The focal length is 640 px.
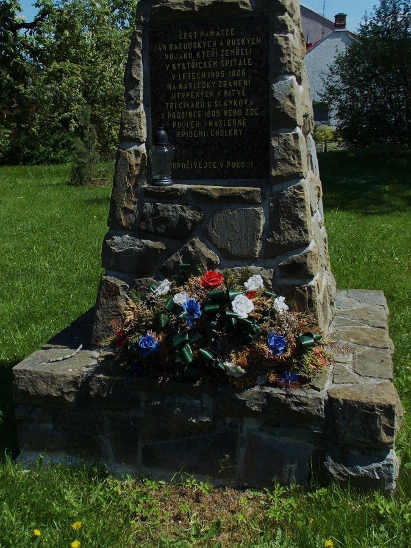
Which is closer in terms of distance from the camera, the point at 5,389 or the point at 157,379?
the point at 157,379

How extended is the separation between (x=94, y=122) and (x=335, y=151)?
313 inches

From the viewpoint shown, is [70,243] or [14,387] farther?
[70,243]

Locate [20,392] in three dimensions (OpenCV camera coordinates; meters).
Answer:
(-0.94, 0.60, 3.24)

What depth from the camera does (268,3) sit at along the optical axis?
3241 mm

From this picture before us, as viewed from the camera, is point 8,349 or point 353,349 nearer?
point 353,349

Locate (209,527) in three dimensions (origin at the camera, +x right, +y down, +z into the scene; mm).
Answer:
(11, 1097, 2883)

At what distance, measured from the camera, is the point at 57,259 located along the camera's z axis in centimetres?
713

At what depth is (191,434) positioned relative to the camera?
3.15 m

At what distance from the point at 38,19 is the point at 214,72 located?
60.3 feet

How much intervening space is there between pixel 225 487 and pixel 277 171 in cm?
157

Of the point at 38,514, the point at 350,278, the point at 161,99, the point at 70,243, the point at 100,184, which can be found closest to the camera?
the point at 38,514

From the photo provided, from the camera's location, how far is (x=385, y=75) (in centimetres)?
1672

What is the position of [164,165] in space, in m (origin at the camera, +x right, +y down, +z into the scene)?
(-0.22, -0.60, 3.50)

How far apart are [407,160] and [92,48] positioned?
465 inches

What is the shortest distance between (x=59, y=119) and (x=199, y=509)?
19.2 m

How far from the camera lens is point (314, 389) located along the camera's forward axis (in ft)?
9.80

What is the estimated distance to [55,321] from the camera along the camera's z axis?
5.17m

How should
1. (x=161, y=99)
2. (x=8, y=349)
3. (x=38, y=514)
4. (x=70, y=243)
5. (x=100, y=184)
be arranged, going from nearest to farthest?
(x=38, y=514) < (x=161, y=99) < (x=8, y=349) < (x=70, y=243) < (x=100, y=184)

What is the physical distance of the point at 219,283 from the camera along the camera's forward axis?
3263 millimetres

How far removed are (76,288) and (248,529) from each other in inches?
141

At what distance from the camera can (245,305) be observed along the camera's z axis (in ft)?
10.2

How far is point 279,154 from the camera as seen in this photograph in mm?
3302
